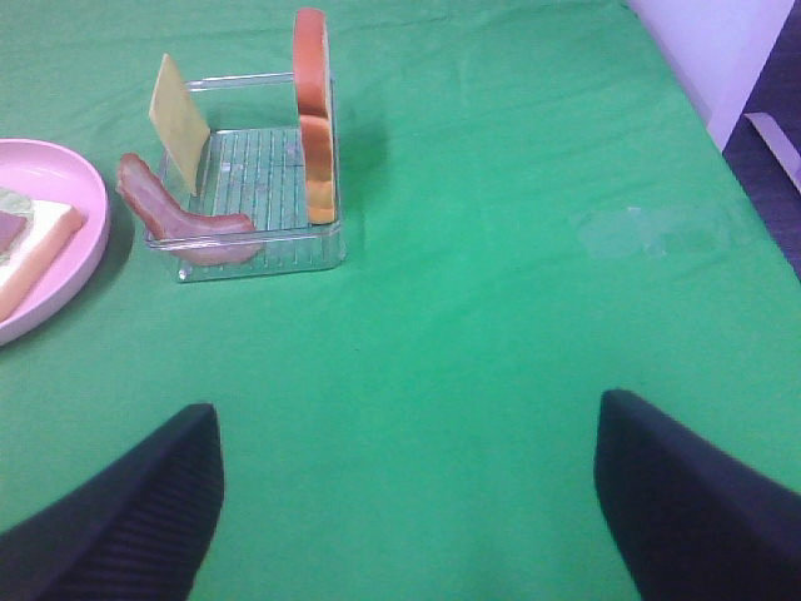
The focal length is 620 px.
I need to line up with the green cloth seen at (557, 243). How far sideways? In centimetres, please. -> Right: 12.6cm
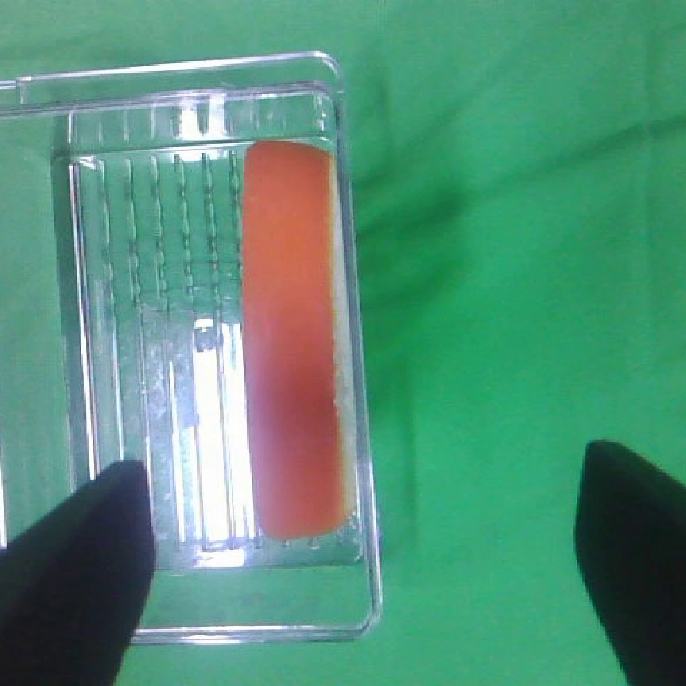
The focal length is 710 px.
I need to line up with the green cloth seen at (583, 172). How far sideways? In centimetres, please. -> Right: 9.6cm
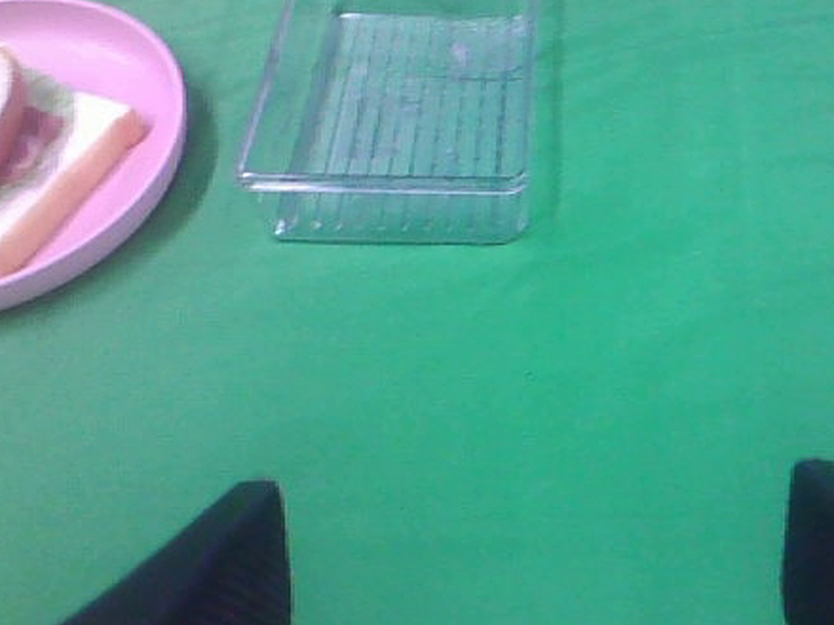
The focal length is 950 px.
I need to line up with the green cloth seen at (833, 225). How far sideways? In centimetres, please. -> Right: 15.8cm
